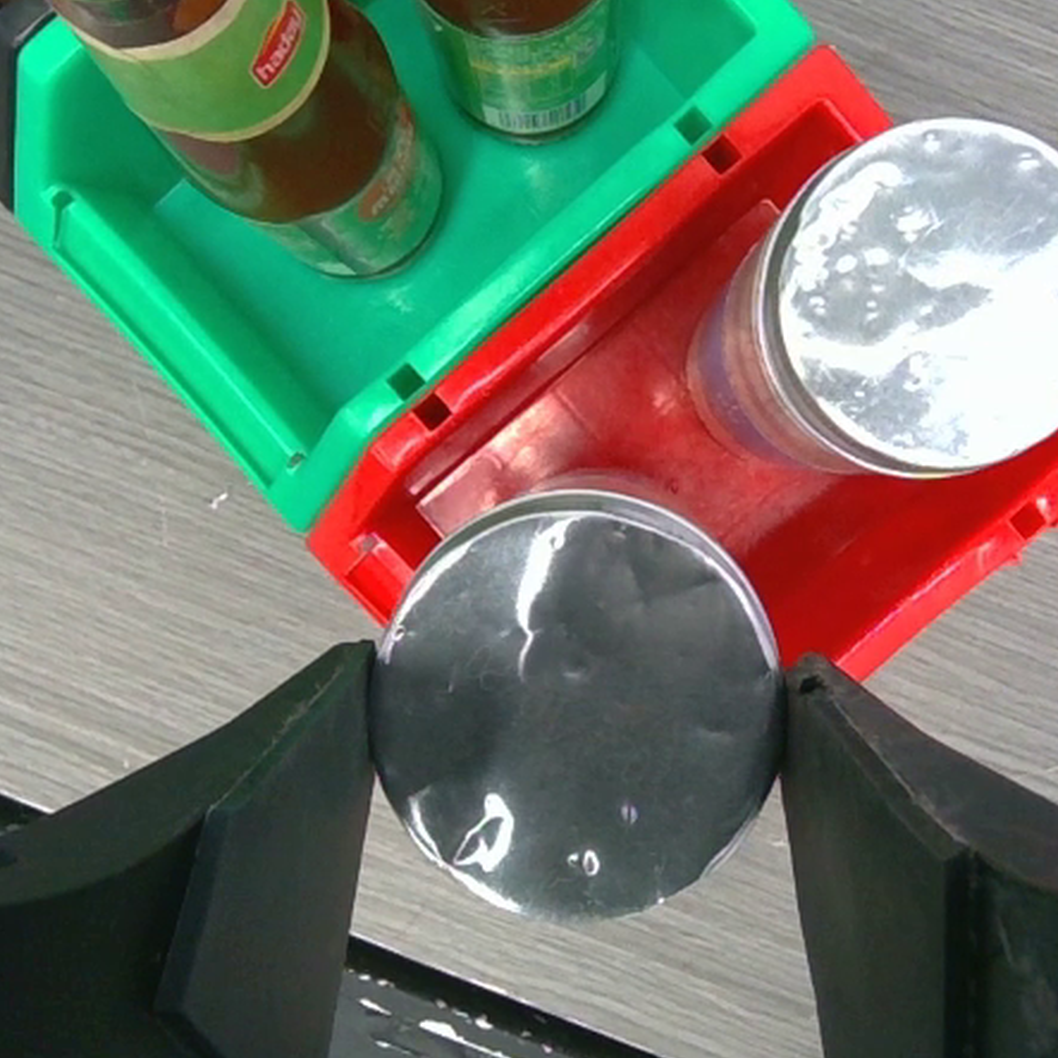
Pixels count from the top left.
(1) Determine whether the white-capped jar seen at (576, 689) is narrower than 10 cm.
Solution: Yes.
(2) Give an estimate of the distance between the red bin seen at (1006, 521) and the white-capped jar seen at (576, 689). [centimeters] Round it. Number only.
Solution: 15
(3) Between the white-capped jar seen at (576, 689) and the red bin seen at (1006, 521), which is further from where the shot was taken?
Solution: red bin
